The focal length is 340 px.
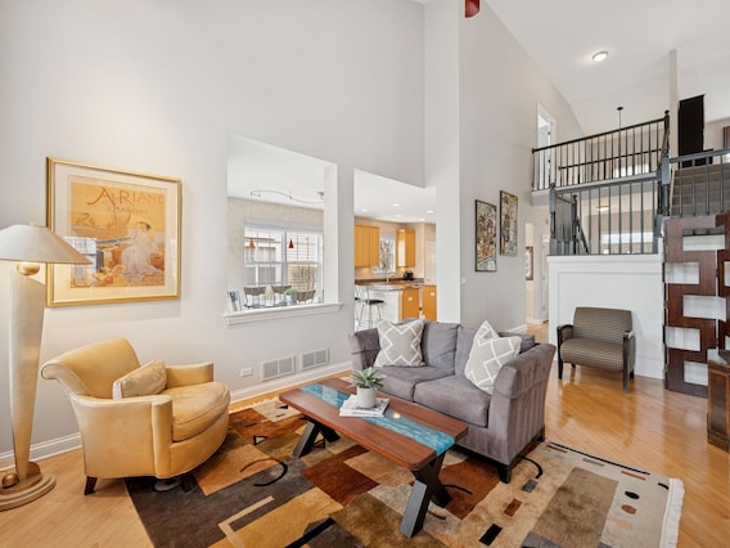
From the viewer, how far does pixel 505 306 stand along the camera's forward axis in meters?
6.27

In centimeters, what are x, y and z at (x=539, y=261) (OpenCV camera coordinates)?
(401, -28, 770)

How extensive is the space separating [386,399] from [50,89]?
10.5 ft

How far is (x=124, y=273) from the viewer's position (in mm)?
2800

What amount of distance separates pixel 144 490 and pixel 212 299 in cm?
160

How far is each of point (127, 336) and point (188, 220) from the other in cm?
108

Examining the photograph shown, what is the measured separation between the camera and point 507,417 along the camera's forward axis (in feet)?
6.80

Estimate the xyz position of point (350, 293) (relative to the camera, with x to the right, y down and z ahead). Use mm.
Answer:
(-184, 260, 4465)

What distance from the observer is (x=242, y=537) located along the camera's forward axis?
1687 millimetres

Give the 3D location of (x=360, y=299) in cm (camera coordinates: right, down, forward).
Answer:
(-9, 57, 782)

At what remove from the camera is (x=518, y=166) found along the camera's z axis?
263 inches

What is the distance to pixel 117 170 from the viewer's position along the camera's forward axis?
2.73 meters

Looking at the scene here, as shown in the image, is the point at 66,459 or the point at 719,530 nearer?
the point at 719,530

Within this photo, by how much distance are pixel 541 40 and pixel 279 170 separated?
5.83 metres

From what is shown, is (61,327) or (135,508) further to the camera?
(61,327)

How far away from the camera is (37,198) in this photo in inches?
96.4

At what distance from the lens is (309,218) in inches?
319

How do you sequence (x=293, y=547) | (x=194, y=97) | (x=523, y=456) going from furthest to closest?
1. (x=194, y=97)
2. (x=523, y=456)
3. (x=293, y=547)

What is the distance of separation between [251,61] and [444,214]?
322cm

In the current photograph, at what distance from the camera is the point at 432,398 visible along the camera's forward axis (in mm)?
2518

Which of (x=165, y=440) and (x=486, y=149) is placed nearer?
(x=165, y=440)

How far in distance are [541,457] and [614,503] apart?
1.70ft

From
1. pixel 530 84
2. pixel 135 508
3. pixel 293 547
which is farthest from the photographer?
pixel 530 84
